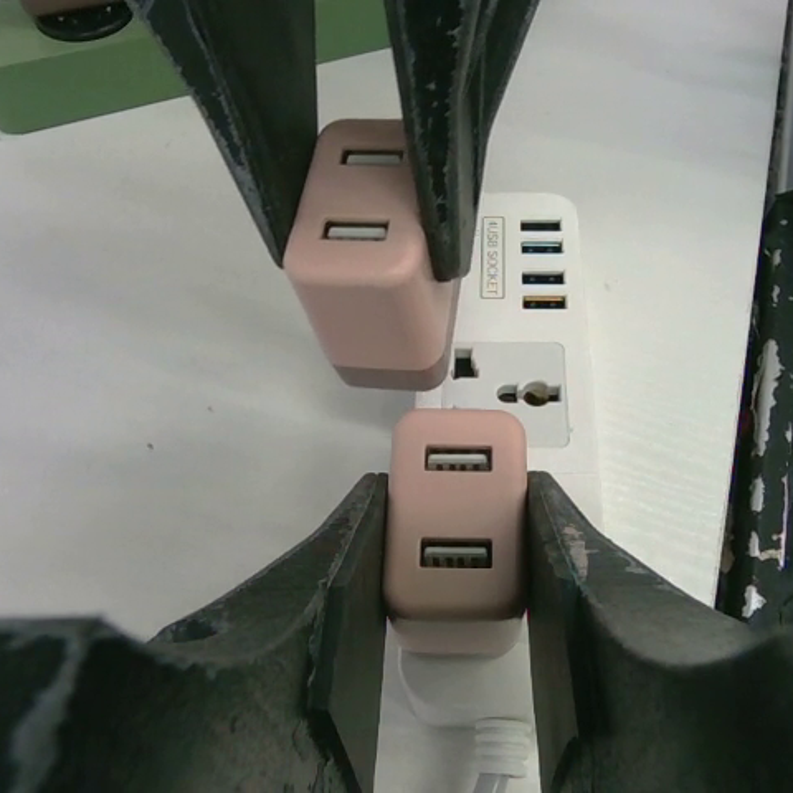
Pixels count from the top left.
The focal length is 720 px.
Question: To drag the white power strip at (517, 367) toward the centre of the photo, which way should it be pulled, right or left?
Answer: left

Question: Applying a synthetic depth-of-field filter focused right near the lens, which would lose more detail, the pink USB plug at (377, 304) or the white power strip?
Answer: the white power strip

Question: Which side of the image centre has room free of the white power strip, right or left?
Answer: left

Question: Flicking between left and right images of a stereo camera here, which would appear to jump more: the white power strip or the pink USB plug?
Answer: the pink USB plug

